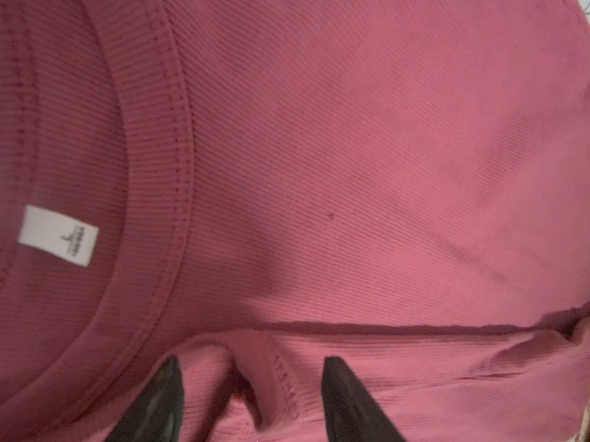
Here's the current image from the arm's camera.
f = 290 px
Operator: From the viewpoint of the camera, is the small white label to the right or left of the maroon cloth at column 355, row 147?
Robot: left
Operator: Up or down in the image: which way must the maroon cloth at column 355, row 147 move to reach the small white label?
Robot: down
